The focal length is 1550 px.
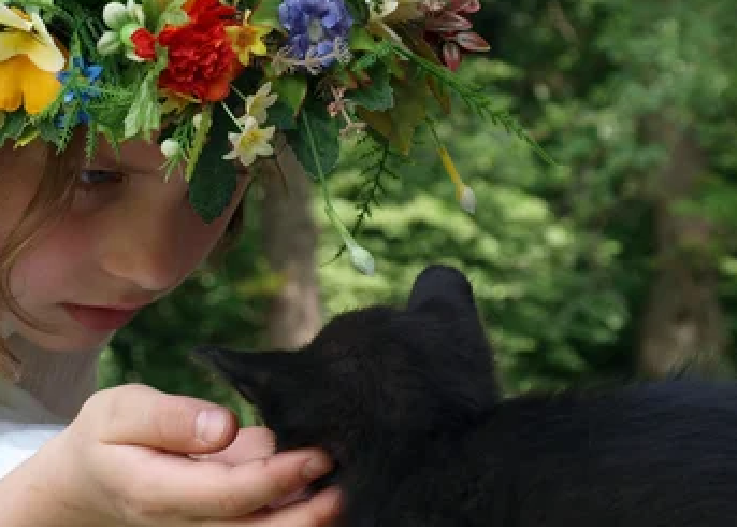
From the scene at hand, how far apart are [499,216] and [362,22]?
13985mm

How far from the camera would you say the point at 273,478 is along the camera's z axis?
5.46ft

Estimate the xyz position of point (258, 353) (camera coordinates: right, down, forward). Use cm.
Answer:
(-13, 10, 178)

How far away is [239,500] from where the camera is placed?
1651 millimetres

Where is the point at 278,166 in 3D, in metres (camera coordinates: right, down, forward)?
(-0.13, -0.14, 2.22)

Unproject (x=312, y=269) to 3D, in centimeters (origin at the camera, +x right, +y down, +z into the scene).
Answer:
(-49, 6, 1356)

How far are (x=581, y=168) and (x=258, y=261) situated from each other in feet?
16.0

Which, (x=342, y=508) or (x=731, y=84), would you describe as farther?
(x=731, y=84)

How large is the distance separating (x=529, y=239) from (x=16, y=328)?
567 inches

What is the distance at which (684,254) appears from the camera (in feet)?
62.6

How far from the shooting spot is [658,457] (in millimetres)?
1584

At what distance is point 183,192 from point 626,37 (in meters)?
15.2

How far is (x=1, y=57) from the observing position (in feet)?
6.36

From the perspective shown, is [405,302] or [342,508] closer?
[342,508]

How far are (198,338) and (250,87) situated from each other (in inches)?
552

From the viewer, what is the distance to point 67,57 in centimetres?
197

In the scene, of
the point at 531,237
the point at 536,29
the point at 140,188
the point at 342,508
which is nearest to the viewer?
the point at 342,508

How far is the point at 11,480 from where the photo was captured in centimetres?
182

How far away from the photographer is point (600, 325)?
17.6 metres

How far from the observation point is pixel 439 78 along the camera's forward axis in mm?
2179

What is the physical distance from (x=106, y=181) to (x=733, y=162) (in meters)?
16.5

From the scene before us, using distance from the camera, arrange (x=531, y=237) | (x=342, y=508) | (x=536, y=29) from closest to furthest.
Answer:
(x=342, y=508) → (x=531, y=237) → (x=536, y=29)
